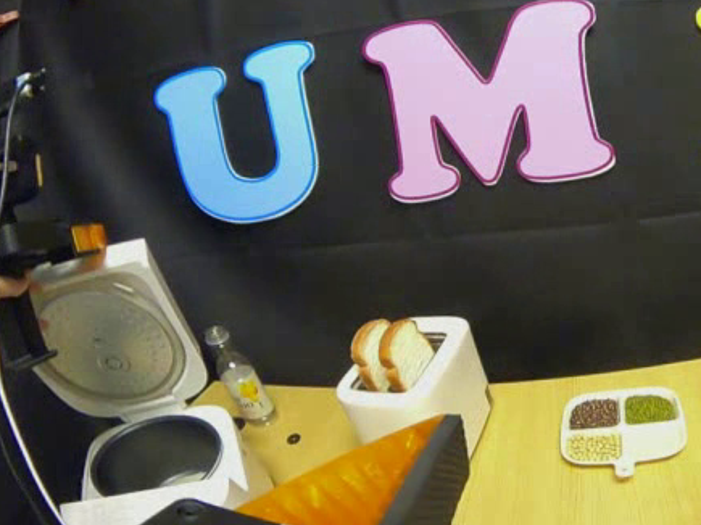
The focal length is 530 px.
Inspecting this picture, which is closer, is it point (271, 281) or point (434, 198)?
point (434, 198)

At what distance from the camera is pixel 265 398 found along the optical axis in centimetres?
84.6

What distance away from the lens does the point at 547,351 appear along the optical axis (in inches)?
32.82

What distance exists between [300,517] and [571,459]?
0.55m

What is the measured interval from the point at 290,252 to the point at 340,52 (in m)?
0.38

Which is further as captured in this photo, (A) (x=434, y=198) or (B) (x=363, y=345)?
(A) (x=434, y=198)

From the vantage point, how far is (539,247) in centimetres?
77.0

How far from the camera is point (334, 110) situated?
2.611 feet

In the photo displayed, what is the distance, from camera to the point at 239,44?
807 millimetres

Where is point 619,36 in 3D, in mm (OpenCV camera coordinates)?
(370, -380, 610)

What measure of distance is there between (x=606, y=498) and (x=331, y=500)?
1.659ft

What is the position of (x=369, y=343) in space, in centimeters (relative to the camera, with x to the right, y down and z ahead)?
(1.8, 10.7, 60.8)

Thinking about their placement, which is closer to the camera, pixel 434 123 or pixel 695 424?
pixel 695 424

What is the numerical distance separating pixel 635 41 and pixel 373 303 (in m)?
0.65

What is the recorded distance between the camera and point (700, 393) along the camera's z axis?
0.56 meters

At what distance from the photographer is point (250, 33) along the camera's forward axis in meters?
0.80

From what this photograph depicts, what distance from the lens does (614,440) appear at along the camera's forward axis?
541mm
